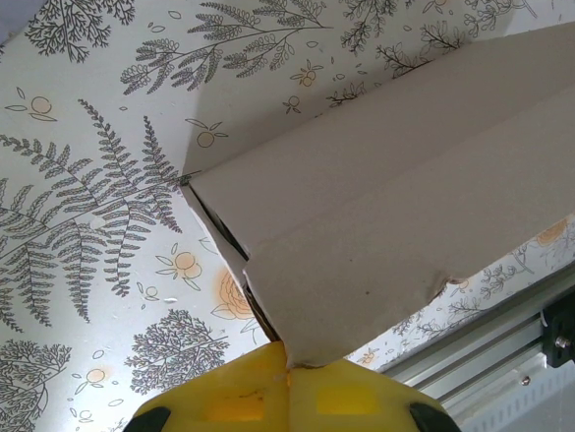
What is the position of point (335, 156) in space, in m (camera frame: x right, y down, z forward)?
(0.019, -0.024, 0.155)

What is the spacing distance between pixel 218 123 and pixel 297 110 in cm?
4.4

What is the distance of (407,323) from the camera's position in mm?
290

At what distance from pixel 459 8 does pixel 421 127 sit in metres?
0.132

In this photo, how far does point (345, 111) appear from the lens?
8.11 inches

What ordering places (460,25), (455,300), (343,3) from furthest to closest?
(455,300) > (460,25) > (343,3)

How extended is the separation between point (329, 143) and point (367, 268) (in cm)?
8.2

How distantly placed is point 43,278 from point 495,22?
0.301 meters

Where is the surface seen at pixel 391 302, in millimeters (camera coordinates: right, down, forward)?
(26, 22, 97)

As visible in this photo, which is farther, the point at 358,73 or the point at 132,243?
the point at 358,73

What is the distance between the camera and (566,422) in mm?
432

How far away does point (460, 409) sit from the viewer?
348 millimetres

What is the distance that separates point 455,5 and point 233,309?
225 mm

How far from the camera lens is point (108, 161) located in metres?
0.182

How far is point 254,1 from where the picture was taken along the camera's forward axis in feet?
0.614

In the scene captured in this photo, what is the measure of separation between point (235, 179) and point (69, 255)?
0.306 ft

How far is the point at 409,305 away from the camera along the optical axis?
0.315 feet

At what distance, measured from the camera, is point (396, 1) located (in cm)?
21.5

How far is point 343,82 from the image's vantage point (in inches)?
8.51

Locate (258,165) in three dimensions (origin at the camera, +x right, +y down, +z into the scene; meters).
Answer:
(-0.014, -0.023, 0.179)

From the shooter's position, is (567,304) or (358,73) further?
(567,304)

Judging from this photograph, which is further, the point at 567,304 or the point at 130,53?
the point at 567,304

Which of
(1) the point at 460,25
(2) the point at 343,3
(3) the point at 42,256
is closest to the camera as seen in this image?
(3) the point at 42,256
